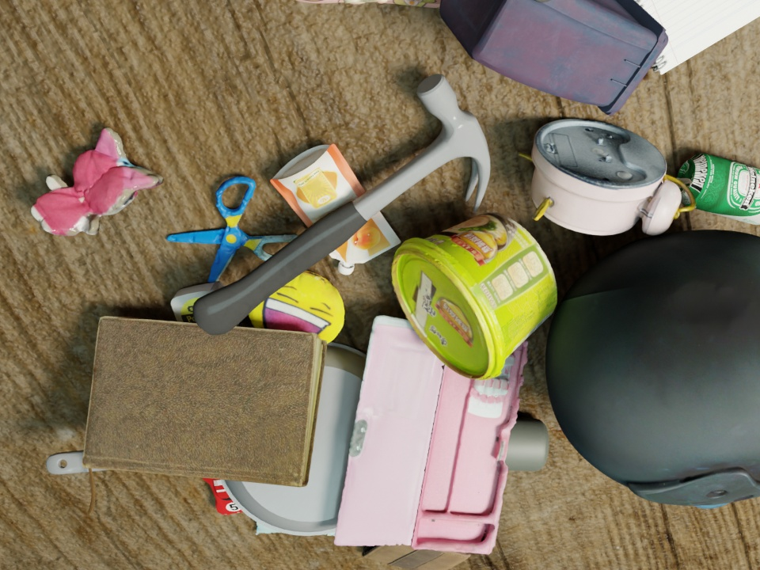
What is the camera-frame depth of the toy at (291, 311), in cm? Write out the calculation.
Edge pixels: (250, 311), (340, 331)
Actual span parallel to the image plane: about 9.1 cm
Apparent span = sqrt((340 - 250)^2 + (331 - 311)^2) = 92 px
Focal length: about 730 px
Distance from the camera = focal length * actual span / apparent span = 730 * 9.1 / 92 = 72.2 cm
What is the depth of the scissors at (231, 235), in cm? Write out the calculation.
Edge pixels: (168, 241), (249, 177)
Actual span parallel to the image plane: about 9.8 cm
Apparent span = sqrt((249 - 168)^2 + (241 - 177)^2) = 103 px
Distance from the camera = focal length * actual span / apparent span = 730 * 9.8 / 103 = 69.5 cm
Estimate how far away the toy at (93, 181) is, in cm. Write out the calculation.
Edge pixels: (35, 219), (123, 144)
Actual span parallel to the image plane: about 10.1 cm
Apparent span = sqrt((123 - 35)^2 + (219 - 144)^2) = 116 px
Distance from the camera = focal length * actual span / apparent span = 730 * 10.1 / 116 = 63.6 cm
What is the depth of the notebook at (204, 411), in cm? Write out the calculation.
Edge pixels: (90, 391), (317, 411)
Actual span parallel to the image plane: about 21.7 cm
Apparent span = sqrt((317 - 90)^2 + (411 - 391)^2) = 228 px
Distance from the camera = focal length * actual span / apparent span = 730 * 21.7 / 228 = 69.5 cm
